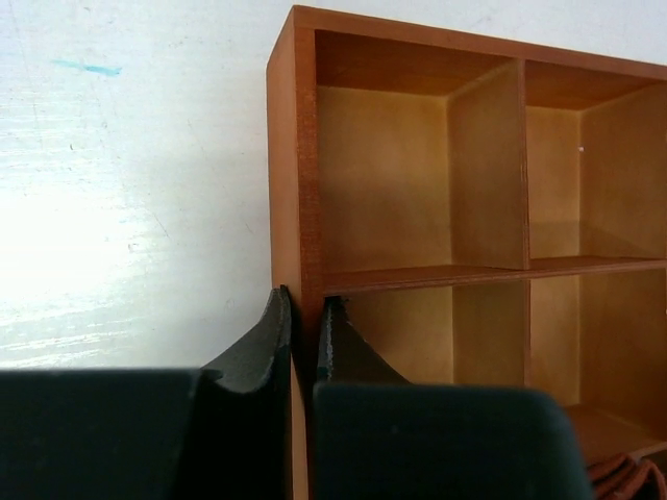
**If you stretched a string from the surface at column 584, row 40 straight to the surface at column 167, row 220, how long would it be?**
9.3in

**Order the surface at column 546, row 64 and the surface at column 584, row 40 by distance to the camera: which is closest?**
the surface at column 546, row 64

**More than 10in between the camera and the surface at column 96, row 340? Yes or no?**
no

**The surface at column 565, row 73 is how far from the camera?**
6.4in

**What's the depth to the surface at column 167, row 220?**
6.1in

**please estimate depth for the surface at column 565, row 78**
6.7in

